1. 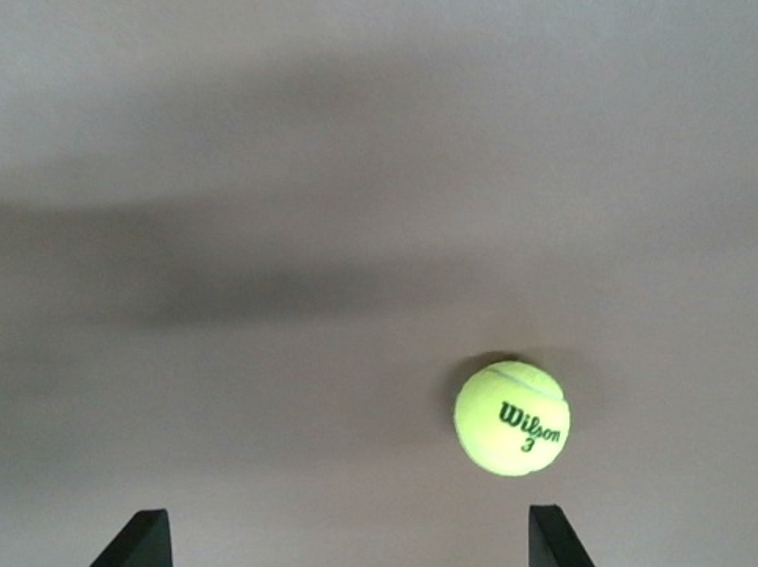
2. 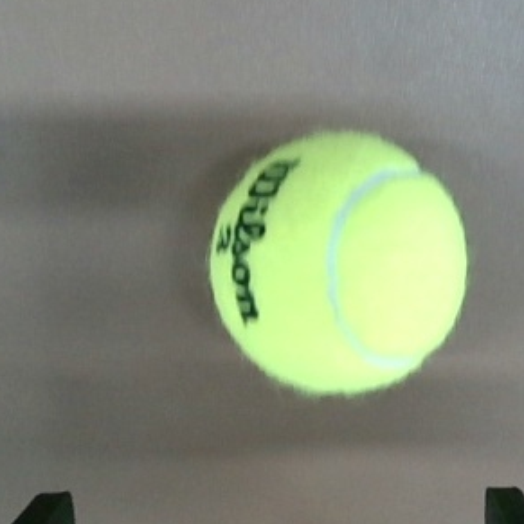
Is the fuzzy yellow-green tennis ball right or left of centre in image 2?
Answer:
right
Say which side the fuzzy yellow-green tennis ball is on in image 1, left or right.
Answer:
right
